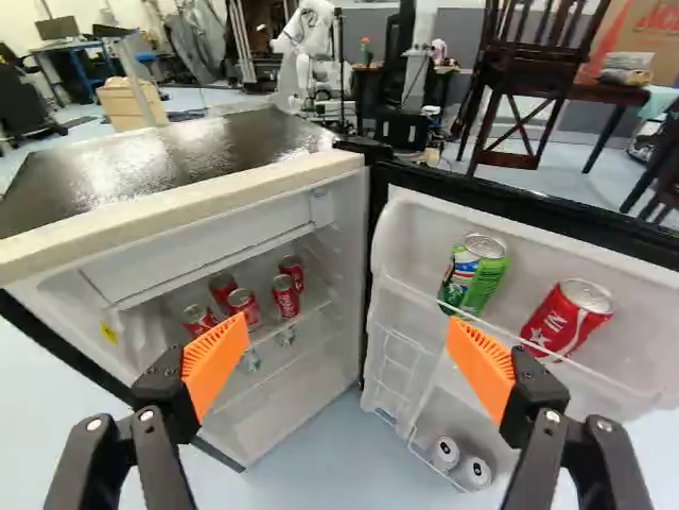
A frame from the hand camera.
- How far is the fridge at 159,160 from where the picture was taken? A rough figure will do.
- Estimated at 36 cm.
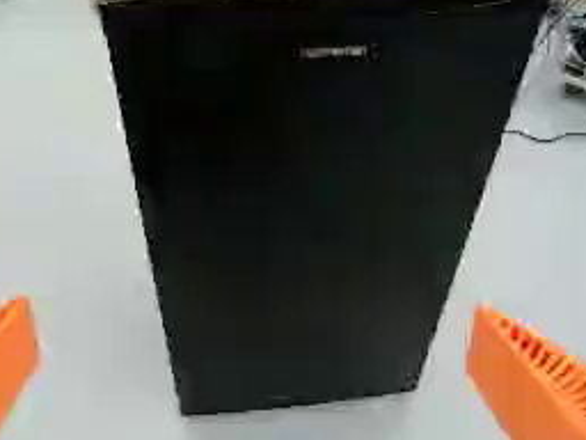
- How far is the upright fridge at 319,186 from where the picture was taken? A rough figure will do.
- Estimated at 70 cm.
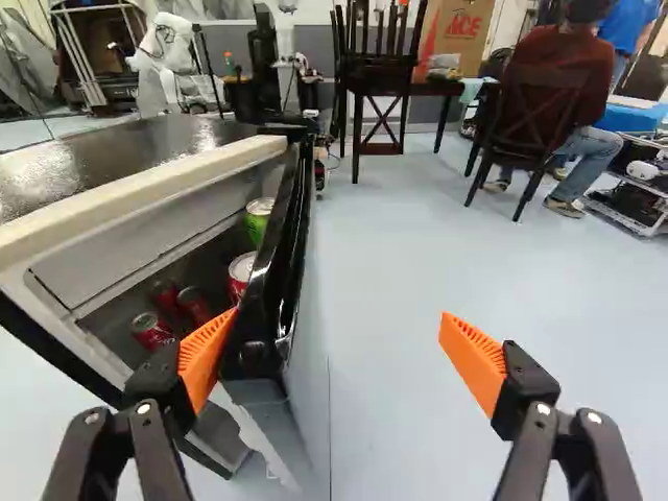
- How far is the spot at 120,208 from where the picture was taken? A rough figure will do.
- Estimated at 27 cm.
